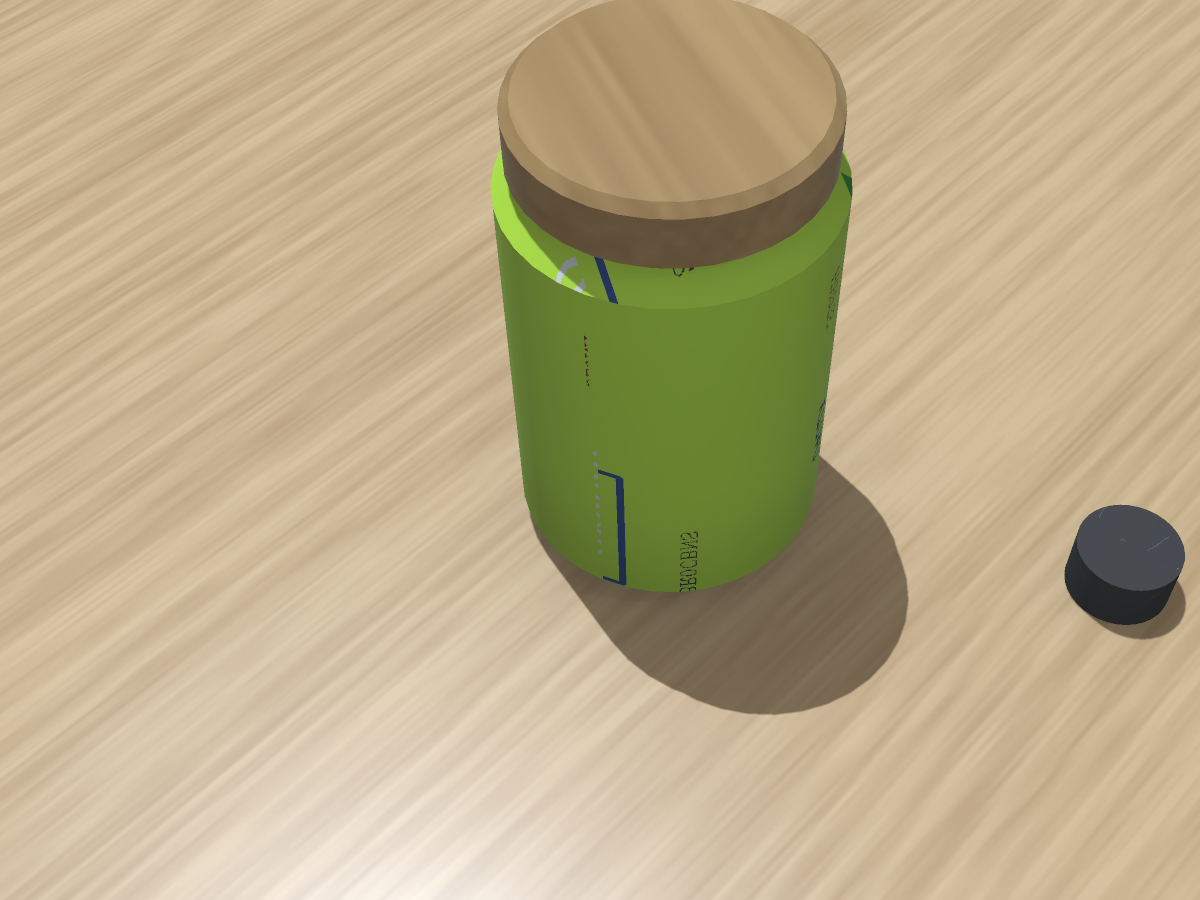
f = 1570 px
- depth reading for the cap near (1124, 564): 32 cm.
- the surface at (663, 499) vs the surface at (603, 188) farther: The surface at (663, 499).
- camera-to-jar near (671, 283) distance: 27 cm.
